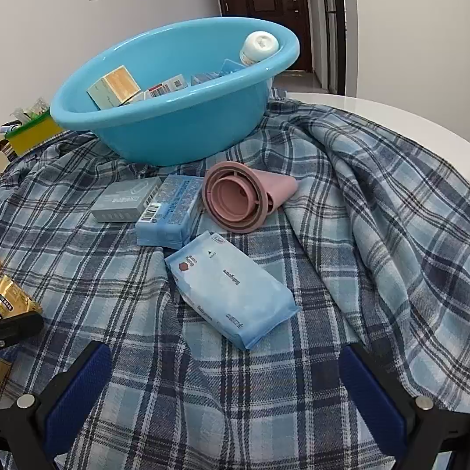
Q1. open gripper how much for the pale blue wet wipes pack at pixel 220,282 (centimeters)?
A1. Probably around 4.7cm.

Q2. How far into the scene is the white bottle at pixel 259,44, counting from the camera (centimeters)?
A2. It's about 22.4cm away.

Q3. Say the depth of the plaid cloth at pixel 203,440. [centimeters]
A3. Estimated at 11.3cm.

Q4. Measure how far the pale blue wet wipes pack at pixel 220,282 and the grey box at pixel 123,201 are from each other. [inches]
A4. ~5.3in

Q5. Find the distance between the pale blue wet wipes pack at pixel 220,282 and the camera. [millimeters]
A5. Around 166mm.

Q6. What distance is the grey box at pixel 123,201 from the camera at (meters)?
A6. 0.234m or so.

